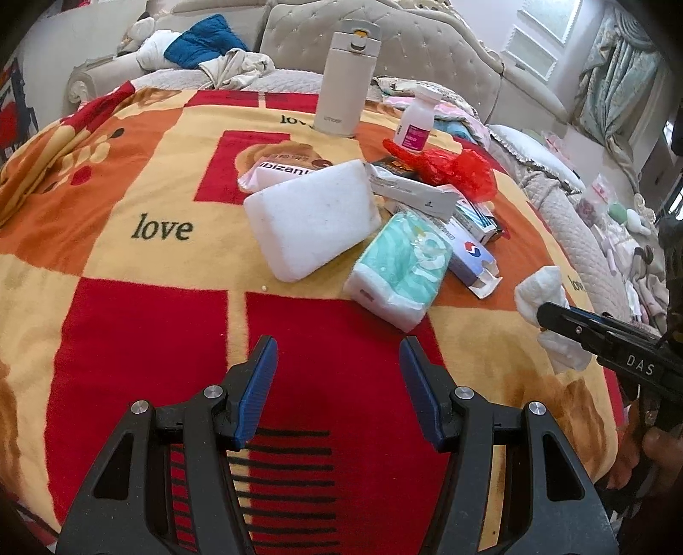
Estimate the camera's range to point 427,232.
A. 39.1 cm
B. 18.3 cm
B
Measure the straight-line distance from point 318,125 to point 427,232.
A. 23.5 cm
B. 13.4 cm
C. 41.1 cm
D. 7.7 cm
A
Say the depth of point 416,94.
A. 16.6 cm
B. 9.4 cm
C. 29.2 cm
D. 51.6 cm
C
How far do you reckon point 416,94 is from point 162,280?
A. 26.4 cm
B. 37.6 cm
B
